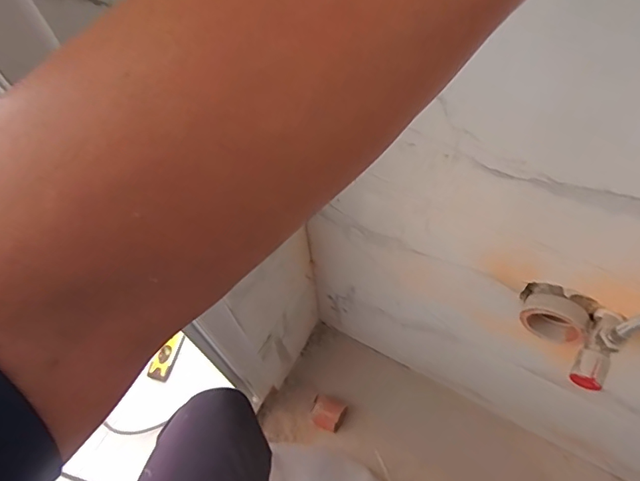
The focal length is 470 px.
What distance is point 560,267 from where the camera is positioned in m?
0.46

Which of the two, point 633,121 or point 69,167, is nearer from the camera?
point 69,167

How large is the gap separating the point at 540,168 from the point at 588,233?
3.69 inches

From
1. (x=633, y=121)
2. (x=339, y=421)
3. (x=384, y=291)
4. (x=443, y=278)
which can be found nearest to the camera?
(x=633, y=121)

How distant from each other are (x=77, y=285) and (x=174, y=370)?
3.031 feet

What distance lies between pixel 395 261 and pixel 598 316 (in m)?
0.23

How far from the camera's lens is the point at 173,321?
0.16 meters

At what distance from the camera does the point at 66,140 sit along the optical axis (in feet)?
0.36

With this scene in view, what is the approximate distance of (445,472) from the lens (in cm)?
86.2

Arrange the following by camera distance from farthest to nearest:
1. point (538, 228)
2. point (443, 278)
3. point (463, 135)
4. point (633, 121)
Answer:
point (443, 278), point (538, 228), point (463, 135), point (633, 121)

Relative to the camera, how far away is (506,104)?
31.9 centimetres

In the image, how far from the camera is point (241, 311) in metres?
0.60

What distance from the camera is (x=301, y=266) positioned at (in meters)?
0.73

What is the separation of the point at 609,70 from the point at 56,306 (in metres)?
0.30

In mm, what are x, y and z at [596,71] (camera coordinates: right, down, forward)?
(158, -97, 270)

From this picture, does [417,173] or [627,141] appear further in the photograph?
[417,173]

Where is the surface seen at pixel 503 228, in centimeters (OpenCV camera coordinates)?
(17.7, -1.2, 45.4)

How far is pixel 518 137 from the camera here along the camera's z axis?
1.110 ft

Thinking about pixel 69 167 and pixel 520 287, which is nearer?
pixel 69 167

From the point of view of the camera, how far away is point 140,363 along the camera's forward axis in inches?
6.41

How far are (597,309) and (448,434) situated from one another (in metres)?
0.50

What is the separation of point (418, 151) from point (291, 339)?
57.1 cm

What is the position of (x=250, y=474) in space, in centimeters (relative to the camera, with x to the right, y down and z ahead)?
(-9.8, 33.1, 66.7)
